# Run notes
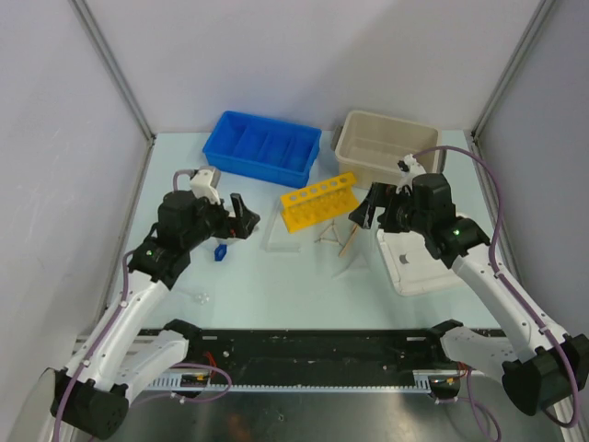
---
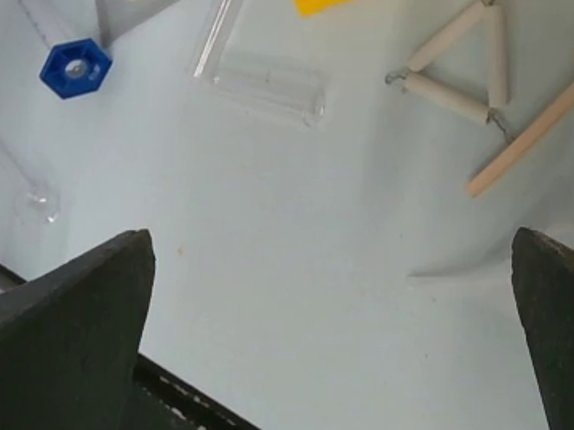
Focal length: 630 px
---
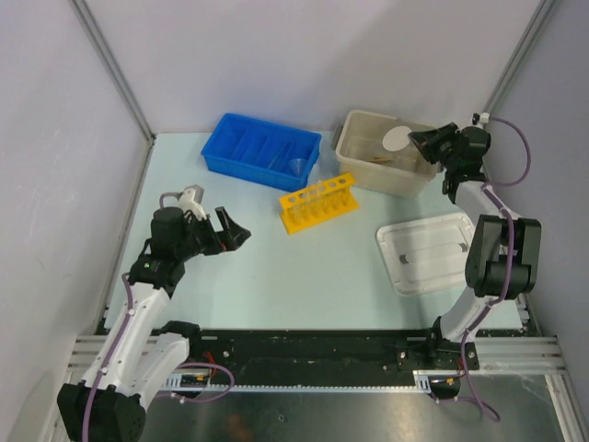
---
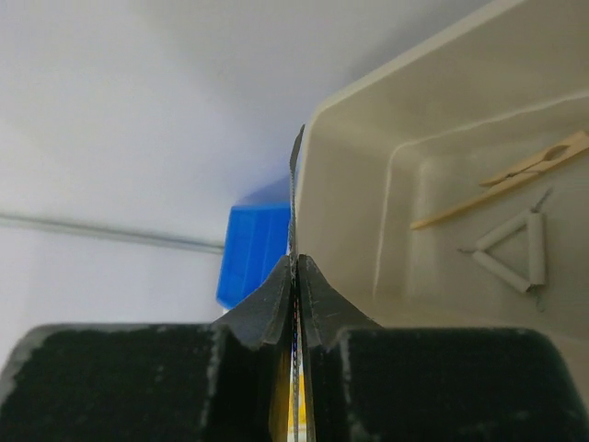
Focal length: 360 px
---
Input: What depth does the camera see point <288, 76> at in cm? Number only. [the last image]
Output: 40.2
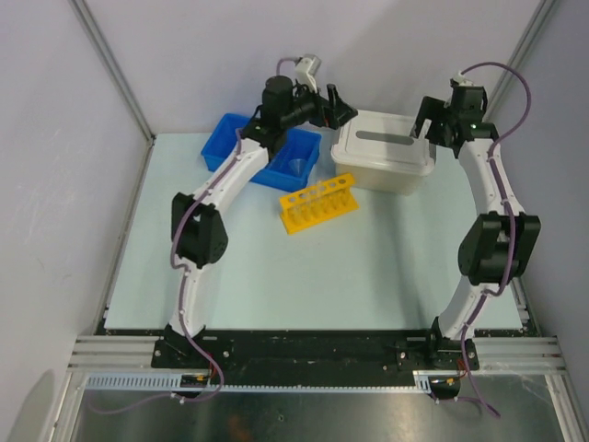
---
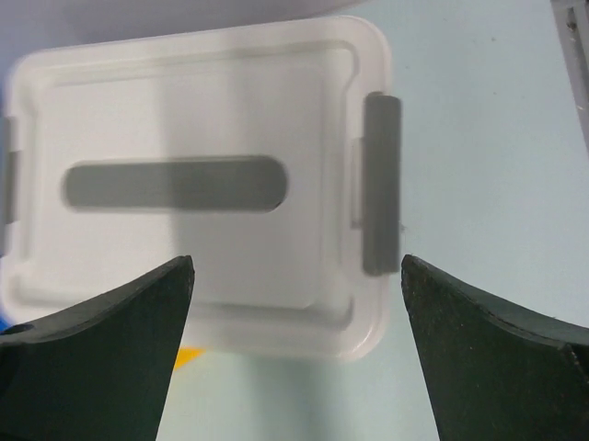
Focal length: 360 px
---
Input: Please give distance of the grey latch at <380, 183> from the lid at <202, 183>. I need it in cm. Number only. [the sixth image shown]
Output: 11.7
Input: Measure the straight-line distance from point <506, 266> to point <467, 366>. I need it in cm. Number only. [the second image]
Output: 6.3
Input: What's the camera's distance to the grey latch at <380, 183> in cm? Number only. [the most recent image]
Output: 21.8
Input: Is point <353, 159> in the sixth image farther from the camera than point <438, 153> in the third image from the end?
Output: no
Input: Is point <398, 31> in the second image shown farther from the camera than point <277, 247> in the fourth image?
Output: no
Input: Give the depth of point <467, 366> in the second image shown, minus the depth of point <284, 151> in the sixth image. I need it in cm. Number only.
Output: 12.1
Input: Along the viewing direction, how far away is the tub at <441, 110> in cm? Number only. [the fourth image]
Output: 30.4
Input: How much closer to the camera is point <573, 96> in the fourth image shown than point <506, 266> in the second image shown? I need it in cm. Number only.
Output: 9.1
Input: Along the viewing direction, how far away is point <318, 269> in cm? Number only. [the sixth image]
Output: 22.3
